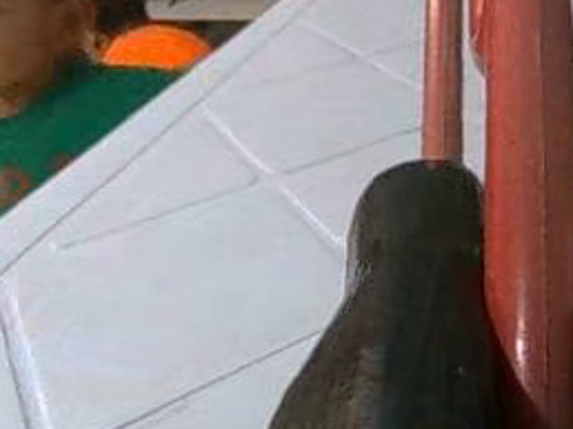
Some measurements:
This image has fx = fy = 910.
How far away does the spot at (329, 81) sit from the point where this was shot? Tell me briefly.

522 mm from the camera.

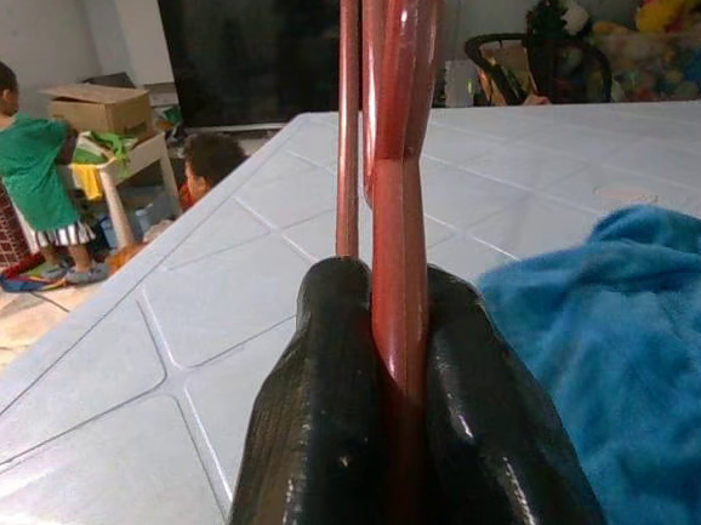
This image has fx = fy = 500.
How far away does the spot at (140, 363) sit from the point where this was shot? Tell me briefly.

259 mm from the camera.

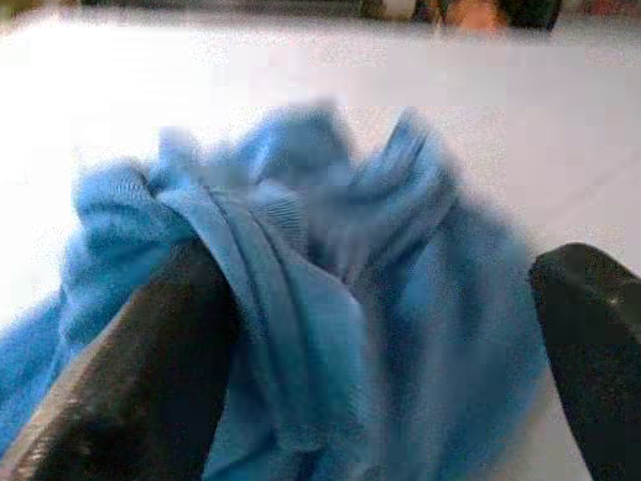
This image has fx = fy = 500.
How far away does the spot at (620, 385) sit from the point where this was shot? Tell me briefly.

68 mm from the camera.

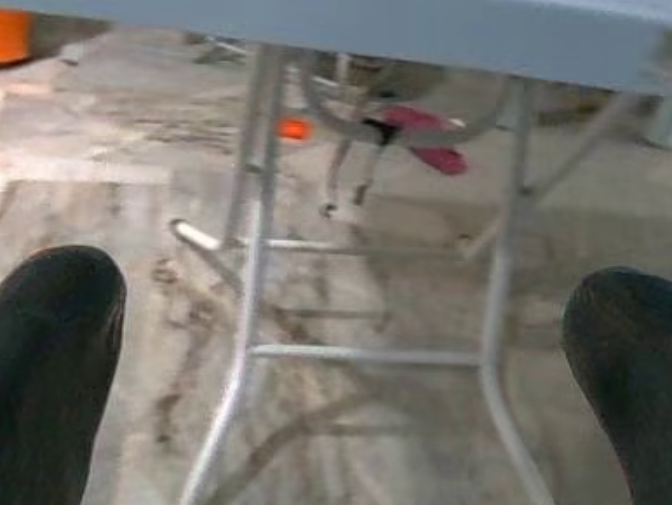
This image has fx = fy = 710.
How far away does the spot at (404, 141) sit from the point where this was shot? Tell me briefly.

901 mm from the camera.

